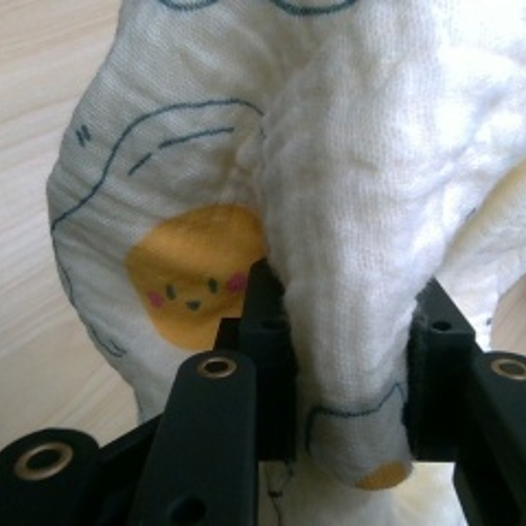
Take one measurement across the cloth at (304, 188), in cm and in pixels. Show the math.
True span ≈ 10.8 cm
Endpoints: (89, 86), (509, 286)
Span in pixels = sqrt((509 - 89)^2 + (286 - 86)^2) = 465 px
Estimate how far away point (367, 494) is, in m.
0.088
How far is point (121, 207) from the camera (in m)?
0.102
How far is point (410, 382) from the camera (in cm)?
8.2
